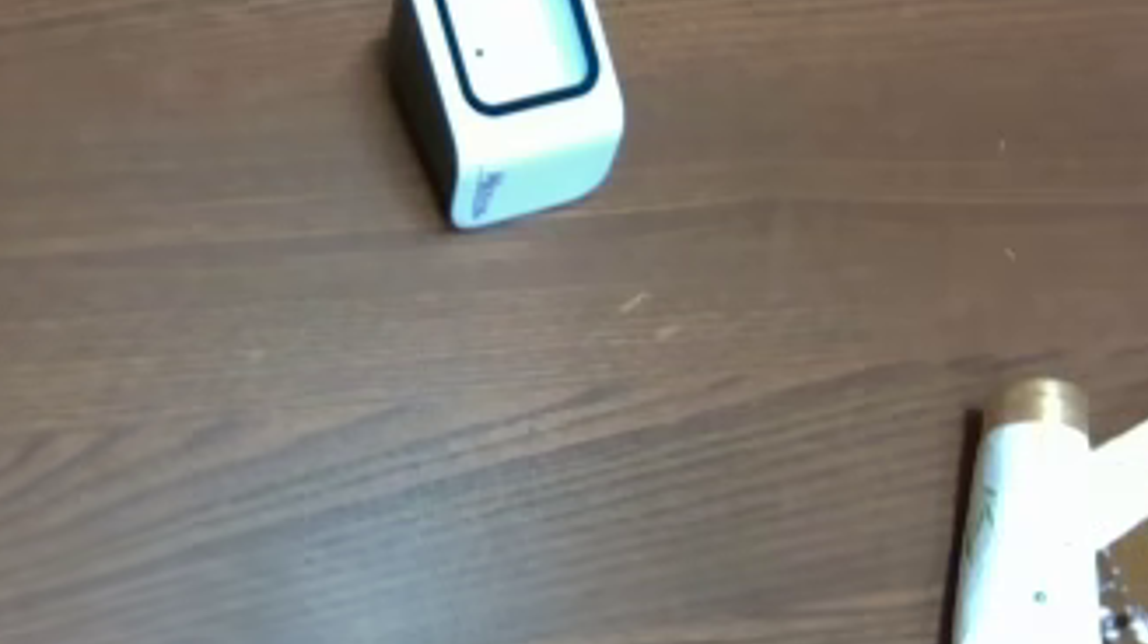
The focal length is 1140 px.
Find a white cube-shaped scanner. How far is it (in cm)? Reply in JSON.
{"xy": [498, 57], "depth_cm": 52.6}
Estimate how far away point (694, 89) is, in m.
0.63
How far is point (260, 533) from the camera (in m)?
0.51
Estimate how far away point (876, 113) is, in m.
0.65
